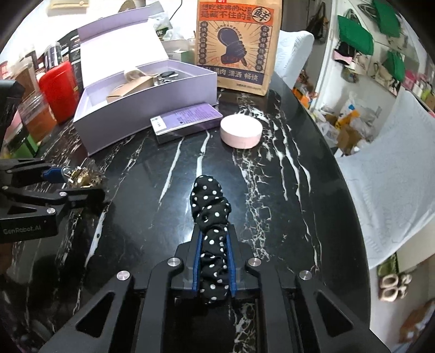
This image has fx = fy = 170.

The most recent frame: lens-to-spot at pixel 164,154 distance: 7.3 inches.
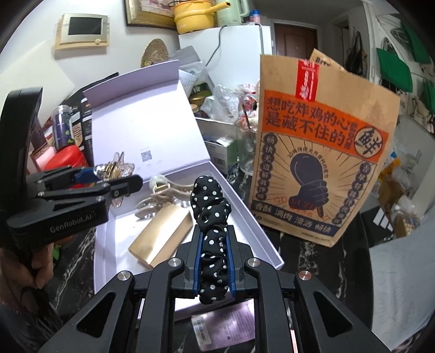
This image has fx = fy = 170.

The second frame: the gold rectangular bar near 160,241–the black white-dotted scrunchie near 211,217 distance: 5.1 inches.
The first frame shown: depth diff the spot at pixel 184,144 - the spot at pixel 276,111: -2.4 inches.
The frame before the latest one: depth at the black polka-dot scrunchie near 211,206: 4.6 inches.
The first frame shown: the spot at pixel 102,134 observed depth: 7.2 inches.
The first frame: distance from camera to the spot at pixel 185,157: 7.1 inches.
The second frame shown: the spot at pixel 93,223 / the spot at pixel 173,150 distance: 8.8 inches.
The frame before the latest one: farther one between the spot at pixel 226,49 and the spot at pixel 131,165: The spot at pixel 226,49.
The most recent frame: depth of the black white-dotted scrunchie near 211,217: 4.3 inches.
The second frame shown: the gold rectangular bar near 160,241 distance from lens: 8.1 inches.
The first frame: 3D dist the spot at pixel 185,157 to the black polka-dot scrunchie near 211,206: 3.3 inches.
